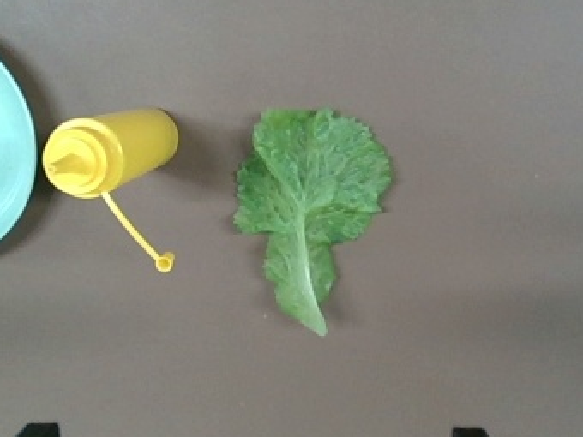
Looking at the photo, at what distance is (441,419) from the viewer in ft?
1.840

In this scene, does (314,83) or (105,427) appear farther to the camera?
(105,427)

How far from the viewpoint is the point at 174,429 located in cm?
58.4

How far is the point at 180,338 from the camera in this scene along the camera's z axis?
0.564 metres

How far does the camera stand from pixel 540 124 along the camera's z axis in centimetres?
49.8

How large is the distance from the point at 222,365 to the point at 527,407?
25.8cm

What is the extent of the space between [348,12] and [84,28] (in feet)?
0.666

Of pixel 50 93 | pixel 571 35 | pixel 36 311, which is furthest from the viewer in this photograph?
pixel 36 311

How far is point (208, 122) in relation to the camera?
20.46 inches

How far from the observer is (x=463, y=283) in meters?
0.532

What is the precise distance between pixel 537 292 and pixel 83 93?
394mm

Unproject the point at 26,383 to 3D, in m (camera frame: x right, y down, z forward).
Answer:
(-0.231, 0.143, 0.584)

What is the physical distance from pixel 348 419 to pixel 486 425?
4.55 inches

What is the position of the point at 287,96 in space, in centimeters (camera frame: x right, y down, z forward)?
(-0.3, -9.4, 51.0)

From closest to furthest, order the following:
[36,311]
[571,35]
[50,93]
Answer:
[571,35] < [50,93] < [36,311]

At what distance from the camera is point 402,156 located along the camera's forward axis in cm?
51.3

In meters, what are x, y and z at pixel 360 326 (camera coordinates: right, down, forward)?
(0.057, 0.089, 0.548)

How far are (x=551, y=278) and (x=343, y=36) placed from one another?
25.1cm

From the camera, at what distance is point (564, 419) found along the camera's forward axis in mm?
552

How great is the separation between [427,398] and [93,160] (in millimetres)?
343

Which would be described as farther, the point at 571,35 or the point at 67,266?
the point at 67,266

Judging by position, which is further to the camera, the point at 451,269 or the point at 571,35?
the point at 451,269

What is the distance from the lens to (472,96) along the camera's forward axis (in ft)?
1.634
